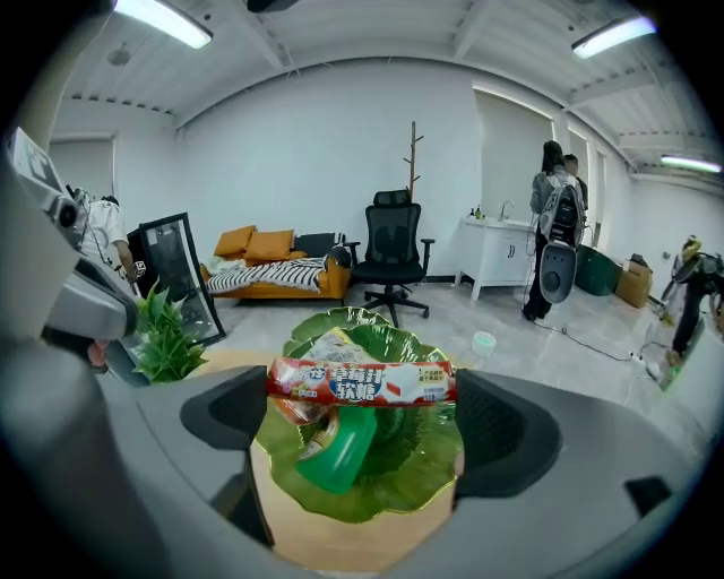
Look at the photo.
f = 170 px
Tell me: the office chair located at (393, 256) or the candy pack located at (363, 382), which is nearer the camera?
The candy pack.
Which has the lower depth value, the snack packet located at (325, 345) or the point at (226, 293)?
The snack packet located at (325, 345).
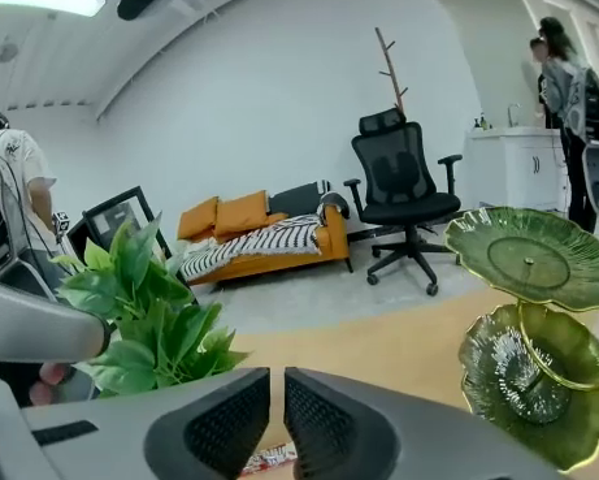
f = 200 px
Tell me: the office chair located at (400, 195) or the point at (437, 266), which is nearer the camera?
The point at (437, 266).
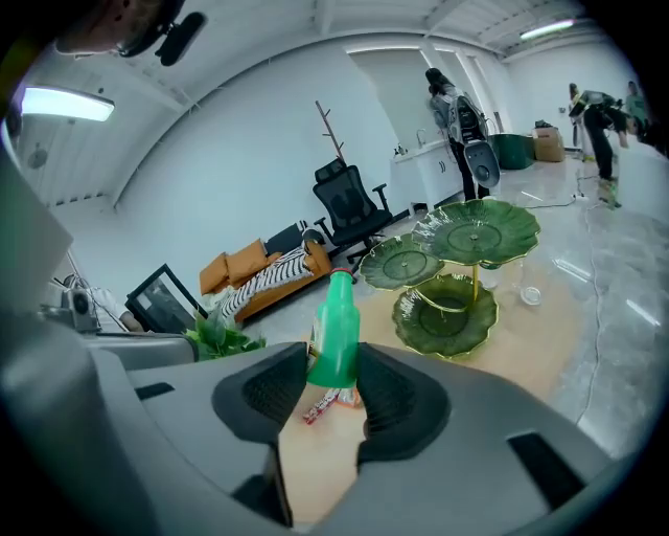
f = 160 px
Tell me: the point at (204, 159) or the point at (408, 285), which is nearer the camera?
The point at (408, 285).
